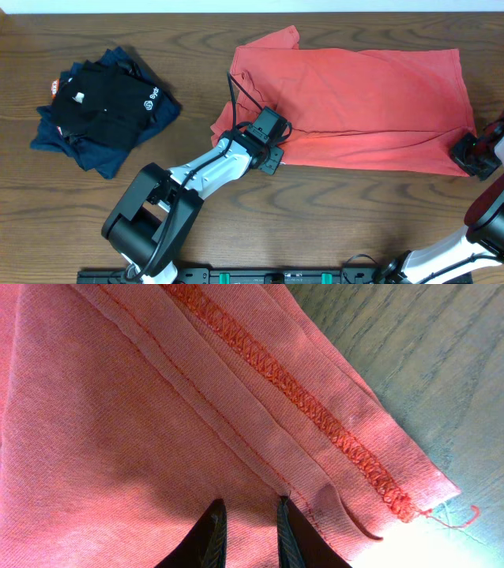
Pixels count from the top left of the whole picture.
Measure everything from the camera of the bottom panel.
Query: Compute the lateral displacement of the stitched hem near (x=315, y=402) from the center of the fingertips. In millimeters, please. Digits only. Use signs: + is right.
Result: 23
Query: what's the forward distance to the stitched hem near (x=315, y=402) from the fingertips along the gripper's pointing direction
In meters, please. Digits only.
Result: 0.011
